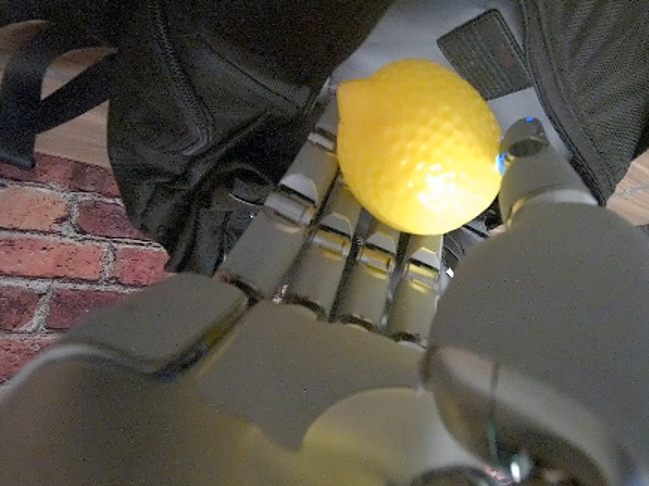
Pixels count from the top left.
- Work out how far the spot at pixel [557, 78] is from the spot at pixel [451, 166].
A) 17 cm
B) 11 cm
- B
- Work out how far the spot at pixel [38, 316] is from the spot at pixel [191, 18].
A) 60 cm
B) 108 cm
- A
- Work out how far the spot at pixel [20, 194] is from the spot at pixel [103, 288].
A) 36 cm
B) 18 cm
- B
